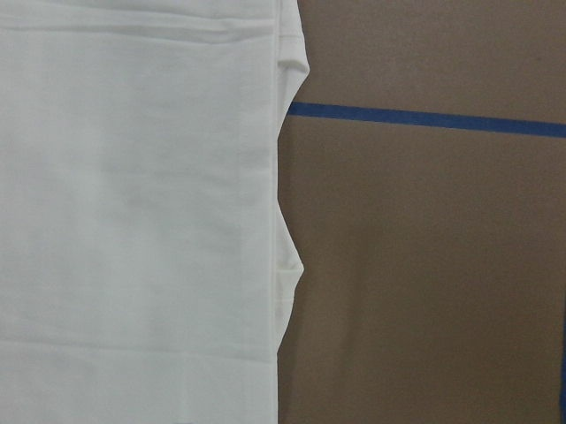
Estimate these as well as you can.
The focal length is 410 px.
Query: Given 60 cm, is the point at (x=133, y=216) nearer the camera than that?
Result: Yes.
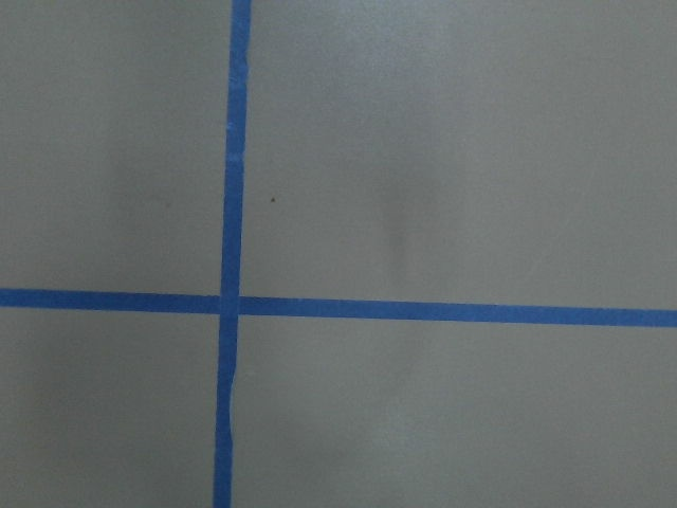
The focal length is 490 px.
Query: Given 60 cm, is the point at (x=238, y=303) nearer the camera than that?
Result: Yes.
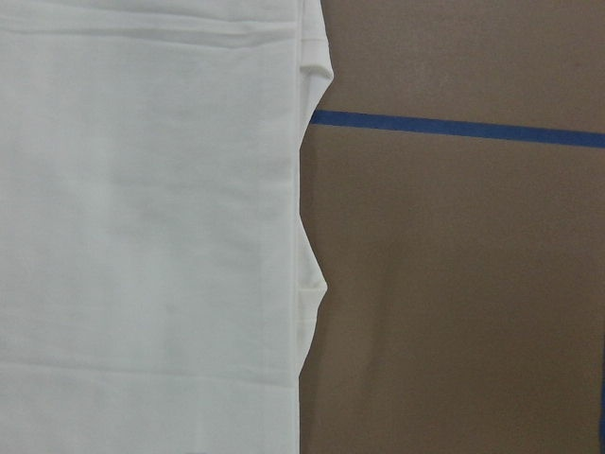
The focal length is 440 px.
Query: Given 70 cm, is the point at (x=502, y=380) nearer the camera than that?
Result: Yes.
